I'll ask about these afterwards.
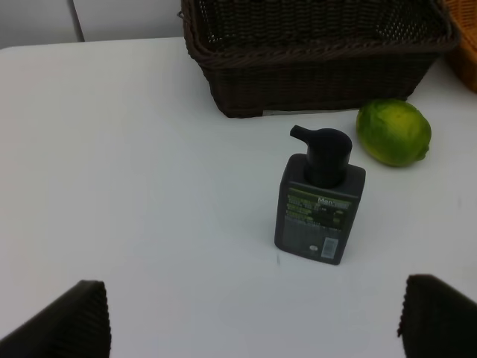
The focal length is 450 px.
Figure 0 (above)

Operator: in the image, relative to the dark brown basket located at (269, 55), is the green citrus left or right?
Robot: right
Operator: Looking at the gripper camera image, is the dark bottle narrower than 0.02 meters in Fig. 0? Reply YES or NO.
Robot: NO
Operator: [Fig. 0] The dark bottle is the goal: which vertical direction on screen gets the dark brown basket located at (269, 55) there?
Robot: down
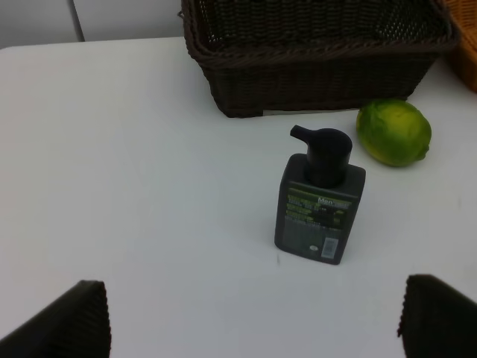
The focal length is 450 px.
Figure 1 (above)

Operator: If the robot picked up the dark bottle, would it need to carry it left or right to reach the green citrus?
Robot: right
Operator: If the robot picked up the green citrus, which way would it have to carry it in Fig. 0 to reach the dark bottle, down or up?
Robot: down
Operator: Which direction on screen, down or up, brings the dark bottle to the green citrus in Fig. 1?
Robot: up
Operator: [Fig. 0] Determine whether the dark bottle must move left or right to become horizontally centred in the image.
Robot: left
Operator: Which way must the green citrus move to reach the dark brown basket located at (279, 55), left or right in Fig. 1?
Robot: left
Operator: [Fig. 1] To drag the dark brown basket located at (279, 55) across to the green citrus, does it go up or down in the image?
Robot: down
